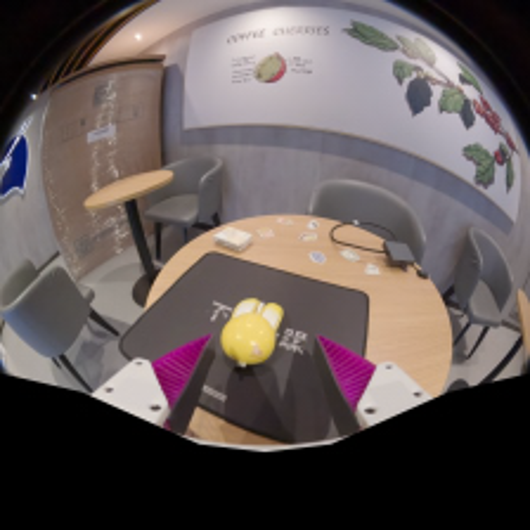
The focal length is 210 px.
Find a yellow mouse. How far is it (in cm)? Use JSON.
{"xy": [249, 339], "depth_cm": 20.0}
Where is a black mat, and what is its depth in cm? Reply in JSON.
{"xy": [332, 308], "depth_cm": 28.8}
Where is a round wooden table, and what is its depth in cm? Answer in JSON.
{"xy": [285, 240], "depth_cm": 44.2}
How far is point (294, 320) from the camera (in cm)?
27.1
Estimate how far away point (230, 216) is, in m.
1.83
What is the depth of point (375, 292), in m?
0.32
